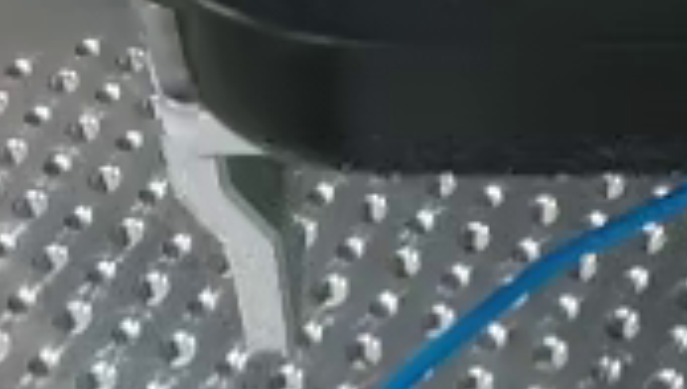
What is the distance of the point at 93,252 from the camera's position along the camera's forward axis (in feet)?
1.028

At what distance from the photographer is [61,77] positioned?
35.5 centimetres

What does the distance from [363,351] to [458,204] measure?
0.050 m

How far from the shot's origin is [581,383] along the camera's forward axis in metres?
0.279

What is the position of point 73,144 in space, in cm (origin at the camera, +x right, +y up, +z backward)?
(-7.4, 1.3, -33.7)

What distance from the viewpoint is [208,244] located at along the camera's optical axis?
312mm

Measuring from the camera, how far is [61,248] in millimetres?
315

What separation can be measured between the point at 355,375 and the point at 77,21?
149mm

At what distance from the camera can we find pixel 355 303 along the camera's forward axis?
0.298 m

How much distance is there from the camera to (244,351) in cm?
29.1

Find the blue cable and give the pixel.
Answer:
[407,375]

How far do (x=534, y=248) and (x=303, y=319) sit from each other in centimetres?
6.1

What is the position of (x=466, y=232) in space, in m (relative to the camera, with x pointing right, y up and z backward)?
(0.032, -0.010, -0.310)

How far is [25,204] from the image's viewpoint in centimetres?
32.6
